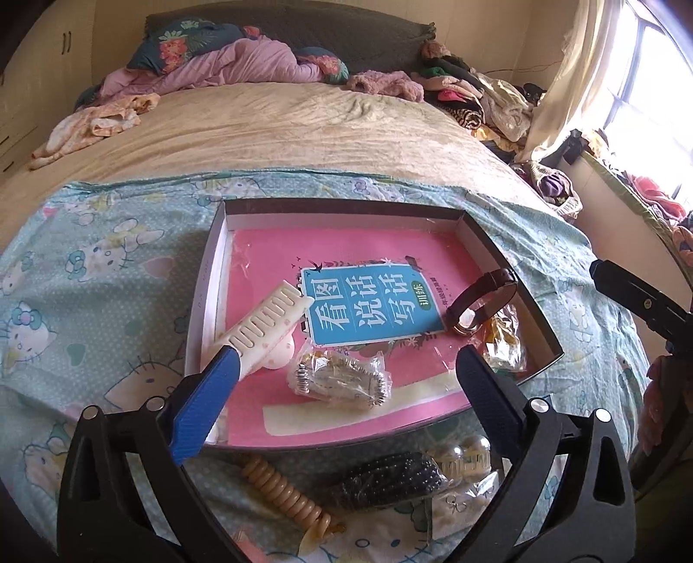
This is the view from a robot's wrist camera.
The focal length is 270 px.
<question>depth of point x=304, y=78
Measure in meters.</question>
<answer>about 1.07 meters</answer>
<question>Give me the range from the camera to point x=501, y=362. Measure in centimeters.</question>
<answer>about 20 centimeters</answer>
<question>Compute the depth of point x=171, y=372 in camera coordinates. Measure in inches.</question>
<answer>about 6 inches</answer>
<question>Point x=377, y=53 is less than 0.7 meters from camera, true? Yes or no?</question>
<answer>no</answer>
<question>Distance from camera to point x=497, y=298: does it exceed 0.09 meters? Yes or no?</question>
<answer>yes</answer>
